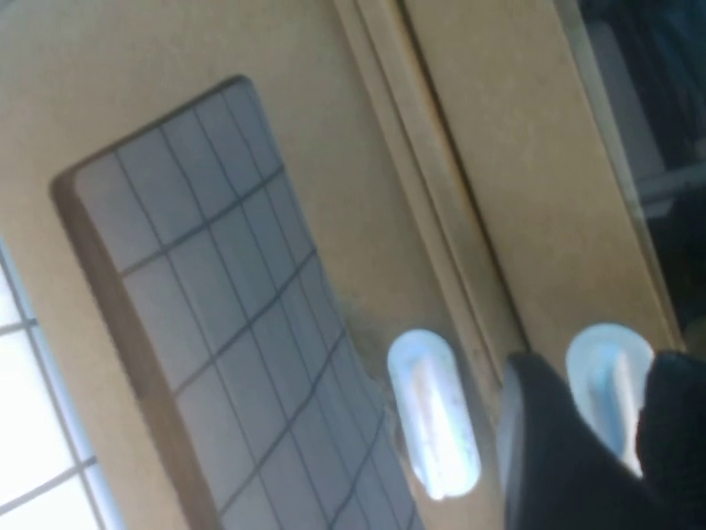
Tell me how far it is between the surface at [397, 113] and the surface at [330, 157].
Approximately 21 millimeters.

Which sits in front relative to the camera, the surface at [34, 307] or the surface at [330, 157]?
The surface at [330, 157].

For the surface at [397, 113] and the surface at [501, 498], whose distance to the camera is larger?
The surface at [397, 113].

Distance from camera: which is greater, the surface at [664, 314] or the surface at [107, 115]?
The surface at [107, 115].

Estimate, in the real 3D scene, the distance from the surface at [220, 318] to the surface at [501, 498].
Approximately 138 millimeters.

